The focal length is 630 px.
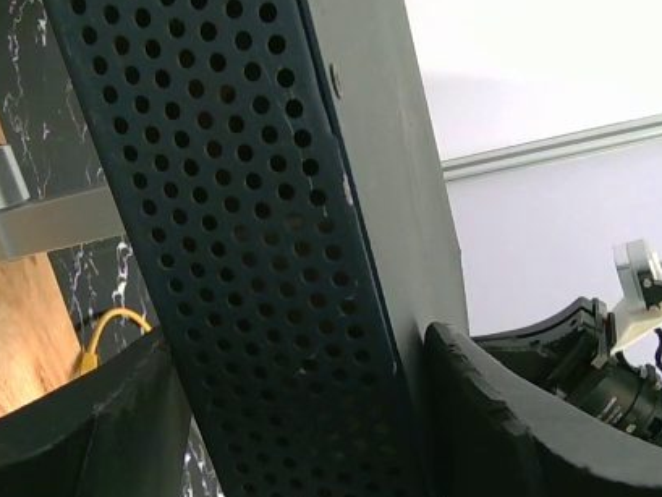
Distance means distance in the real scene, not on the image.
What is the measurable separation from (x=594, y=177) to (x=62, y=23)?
1009 millimetres

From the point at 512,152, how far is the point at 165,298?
0.966 metres

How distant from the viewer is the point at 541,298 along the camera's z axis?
1012mm

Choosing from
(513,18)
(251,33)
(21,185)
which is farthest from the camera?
(513,18)

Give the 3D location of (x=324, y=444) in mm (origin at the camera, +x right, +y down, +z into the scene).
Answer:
(-1, 38, 121)

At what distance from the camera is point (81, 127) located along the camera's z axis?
60.5 cm

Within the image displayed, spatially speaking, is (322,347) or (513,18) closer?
(322,347)

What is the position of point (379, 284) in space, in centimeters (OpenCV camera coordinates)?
(0.8, 0.6, 10.9)

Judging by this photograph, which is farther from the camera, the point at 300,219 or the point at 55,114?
the point at 55,114

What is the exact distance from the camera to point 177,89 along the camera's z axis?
0.103m

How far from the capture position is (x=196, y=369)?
0.121 m

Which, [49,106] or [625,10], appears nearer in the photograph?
[49,106]

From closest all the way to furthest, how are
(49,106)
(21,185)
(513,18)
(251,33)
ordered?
(251,33)
(21,185)
(49,106)
(513,18)

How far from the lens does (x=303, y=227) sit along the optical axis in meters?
0.107

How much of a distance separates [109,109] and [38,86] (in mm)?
508

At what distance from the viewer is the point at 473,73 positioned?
2.651 ft

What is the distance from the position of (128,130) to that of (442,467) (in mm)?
88

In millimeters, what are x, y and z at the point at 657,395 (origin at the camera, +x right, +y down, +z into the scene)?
(235, 106, 453)

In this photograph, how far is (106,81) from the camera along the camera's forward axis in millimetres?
105

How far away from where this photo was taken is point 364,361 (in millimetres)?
114

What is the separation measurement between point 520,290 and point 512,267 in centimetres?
3.8

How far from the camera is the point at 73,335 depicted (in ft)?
1.666
